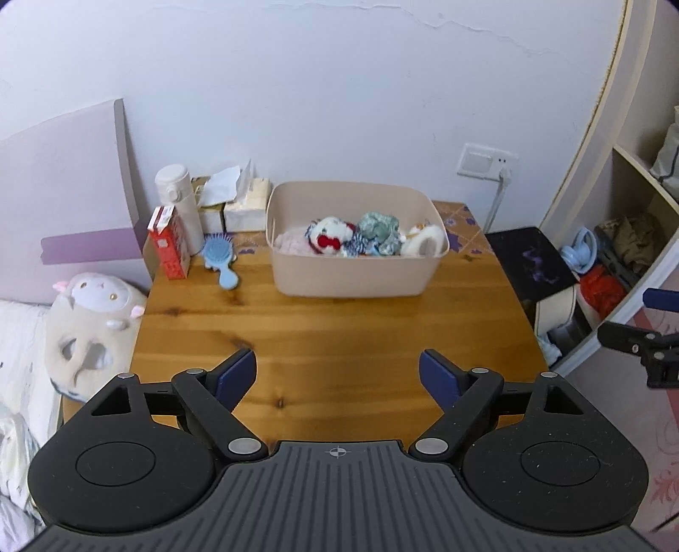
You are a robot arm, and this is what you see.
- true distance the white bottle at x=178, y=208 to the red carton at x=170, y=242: 7 cm
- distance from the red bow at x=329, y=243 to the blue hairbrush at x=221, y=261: 22 cm
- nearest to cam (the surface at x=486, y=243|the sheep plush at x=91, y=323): the sheep plush at x=91, y=323
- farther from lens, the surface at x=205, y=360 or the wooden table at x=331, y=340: the wooden table at x=331, y=340
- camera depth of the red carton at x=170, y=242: 49 cm
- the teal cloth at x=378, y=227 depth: 55 cm
